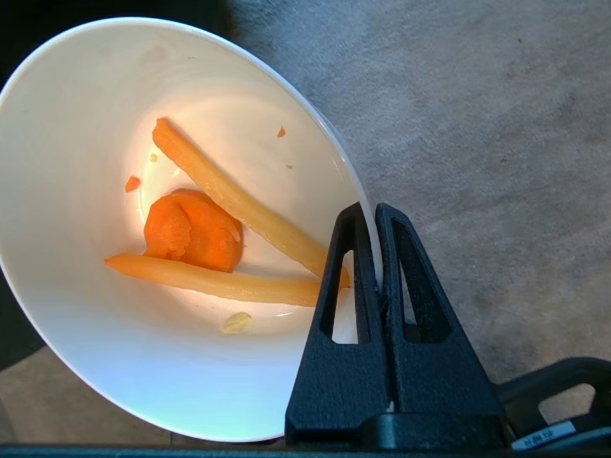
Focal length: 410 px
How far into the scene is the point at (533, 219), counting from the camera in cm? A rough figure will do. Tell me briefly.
That's 68 centimeters.

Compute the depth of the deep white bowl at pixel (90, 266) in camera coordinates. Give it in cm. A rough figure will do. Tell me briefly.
Roughly 15 centimeters.

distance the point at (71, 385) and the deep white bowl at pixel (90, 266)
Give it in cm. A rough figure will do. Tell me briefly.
The distance is about 101 centimeters.

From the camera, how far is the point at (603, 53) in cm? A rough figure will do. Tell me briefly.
61 centimeters from the camera.

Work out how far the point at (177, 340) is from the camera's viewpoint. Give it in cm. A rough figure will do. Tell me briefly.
I'd estimate 16 centimeters.

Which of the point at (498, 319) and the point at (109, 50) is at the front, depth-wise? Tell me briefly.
the point at (109, 50)

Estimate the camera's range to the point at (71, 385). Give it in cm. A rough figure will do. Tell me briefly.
About 98 centimeters.

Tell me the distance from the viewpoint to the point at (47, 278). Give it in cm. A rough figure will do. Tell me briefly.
About 14 centimeters.

